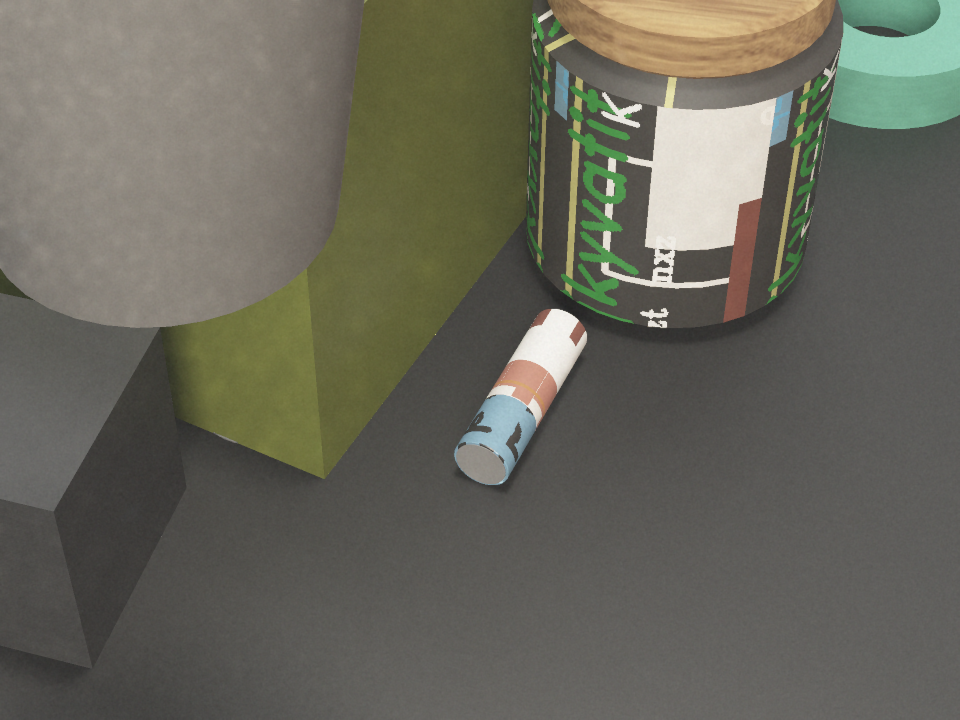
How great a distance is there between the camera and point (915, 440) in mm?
465

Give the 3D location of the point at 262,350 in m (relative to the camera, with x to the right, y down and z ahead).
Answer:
(-0.050, -0.002, 0.433)

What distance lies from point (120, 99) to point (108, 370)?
0.588ft

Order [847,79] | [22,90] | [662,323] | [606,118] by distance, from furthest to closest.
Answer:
[847,79] → [662,323] → [606,118] → [22,90]

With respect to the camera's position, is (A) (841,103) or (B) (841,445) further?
(A) (841,103)

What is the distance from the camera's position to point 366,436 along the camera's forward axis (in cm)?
46.5

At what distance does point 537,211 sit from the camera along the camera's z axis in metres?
0.488

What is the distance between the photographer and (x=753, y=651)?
1.381ft

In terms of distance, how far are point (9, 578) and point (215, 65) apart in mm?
198

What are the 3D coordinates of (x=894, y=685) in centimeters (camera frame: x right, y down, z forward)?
(9.1, 7.1, 41.5)

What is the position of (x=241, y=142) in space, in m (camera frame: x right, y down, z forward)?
(-0.031, -0.028, 0.246)

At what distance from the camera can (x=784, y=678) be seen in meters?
0.416

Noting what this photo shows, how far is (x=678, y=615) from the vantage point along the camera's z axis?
42.8 centimetres

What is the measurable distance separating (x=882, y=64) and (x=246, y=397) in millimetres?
214

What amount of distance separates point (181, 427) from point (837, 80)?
0.215 meters

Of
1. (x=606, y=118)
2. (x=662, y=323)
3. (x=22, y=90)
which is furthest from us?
(x=662, y=323)

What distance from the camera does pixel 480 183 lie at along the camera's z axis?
482 mm

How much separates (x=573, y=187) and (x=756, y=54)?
6.0 cm

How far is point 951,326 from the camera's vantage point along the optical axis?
0.493 metres

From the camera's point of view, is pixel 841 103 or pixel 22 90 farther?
pixel 841 103

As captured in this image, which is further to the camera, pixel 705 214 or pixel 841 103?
pixel 841 103

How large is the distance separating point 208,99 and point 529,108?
24.9 cm

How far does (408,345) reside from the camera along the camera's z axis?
1.560ft
